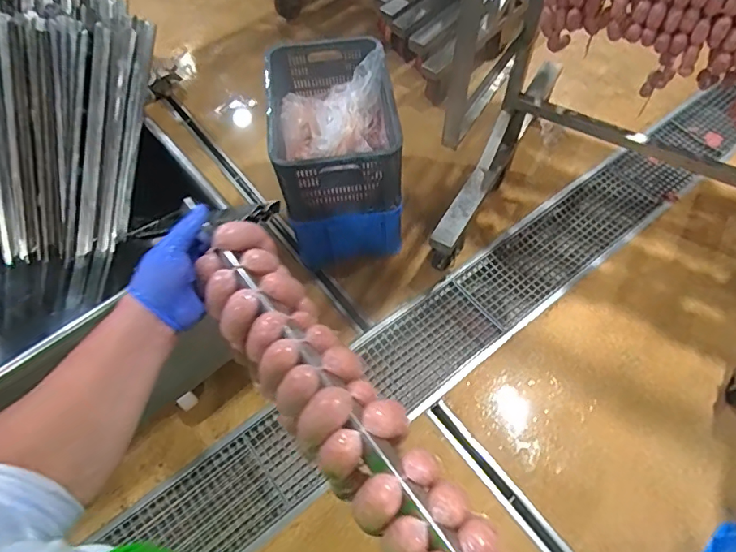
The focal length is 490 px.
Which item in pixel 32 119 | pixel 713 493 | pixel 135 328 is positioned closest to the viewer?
pixel 135 328

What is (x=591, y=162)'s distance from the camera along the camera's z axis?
6.103ft

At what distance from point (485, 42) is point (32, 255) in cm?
181.9

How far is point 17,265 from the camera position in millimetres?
1119

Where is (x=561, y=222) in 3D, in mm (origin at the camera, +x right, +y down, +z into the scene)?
(706, -194, 1741)

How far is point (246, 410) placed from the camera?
1.455 metres

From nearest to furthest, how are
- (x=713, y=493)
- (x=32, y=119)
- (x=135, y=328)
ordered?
1. (x=135, y=328)
2. (x=32, y=119)
3. (x=713, y=493)

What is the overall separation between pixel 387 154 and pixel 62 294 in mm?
843

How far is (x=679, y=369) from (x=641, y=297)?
0.274 metres

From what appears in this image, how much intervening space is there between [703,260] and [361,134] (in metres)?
1.264

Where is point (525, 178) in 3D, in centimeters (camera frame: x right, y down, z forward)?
(60.2, -37.3, 182.9)

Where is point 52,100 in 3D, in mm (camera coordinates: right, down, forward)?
(-688, -385, 1112)

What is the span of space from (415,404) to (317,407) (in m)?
1.098

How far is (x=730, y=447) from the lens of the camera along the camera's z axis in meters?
1.295

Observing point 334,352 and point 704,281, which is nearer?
point 334,352

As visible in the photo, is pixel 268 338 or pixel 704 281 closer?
pixel 268 338

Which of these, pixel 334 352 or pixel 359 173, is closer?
pixel 334 352

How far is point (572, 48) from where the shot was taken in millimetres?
1996

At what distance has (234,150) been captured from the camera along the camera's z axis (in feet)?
6.301

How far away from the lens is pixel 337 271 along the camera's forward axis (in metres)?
1.662

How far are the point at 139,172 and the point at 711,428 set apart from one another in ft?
5.404

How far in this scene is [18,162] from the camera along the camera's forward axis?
1104 mm

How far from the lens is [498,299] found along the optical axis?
162.0cm
